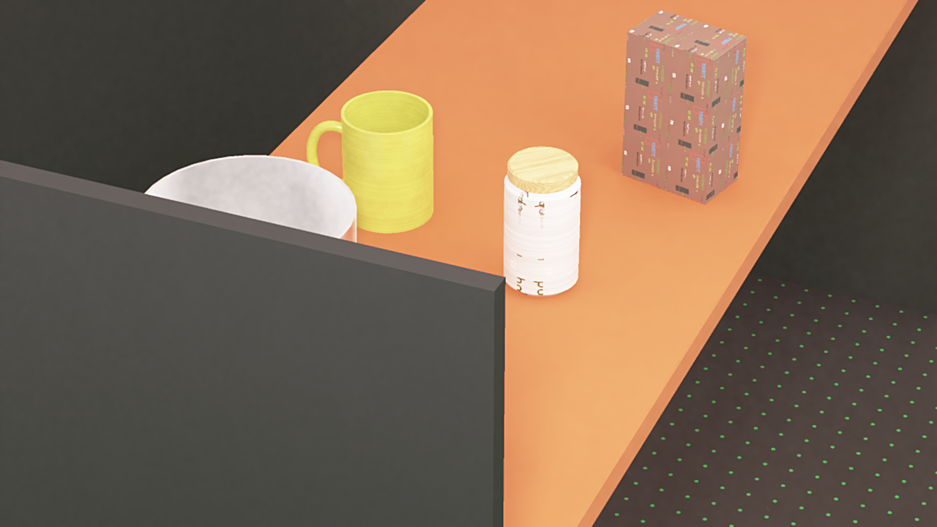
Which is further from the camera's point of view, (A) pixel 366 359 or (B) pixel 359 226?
(B) pixel 359 226

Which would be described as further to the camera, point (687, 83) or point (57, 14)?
point (57, 14)

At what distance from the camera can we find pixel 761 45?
2.706m

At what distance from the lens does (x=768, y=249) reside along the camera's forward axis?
385.4 centimetres

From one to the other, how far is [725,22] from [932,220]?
106.0 centimetres

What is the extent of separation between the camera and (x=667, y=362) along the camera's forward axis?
7.147ft

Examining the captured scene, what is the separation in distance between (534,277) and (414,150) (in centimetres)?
18.3

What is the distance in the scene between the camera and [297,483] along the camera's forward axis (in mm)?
1798

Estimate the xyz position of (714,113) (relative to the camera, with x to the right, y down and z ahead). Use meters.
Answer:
(0.241, -0.147, 2.361)

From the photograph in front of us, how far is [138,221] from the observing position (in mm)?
1731

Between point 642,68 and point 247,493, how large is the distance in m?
0.750

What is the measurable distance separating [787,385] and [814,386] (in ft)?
0.133

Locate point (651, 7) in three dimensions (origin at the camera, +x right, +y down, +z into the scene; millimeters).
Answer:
(212, -296, 2787)

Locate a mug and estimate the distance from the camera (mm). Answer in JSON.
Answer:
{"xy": [385, 159], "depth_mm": 2323}

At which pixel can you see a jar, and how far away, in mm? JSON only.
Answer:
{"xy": [542, 222], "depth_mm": 2219}

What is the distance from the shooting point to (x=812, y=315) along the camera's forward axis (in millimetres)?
3786

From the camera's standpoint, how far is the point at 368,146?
231.9 centimetres

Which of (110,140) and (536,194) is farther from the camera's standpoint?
(110,140)

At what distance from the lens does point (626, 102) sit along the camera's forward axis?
2.416 m
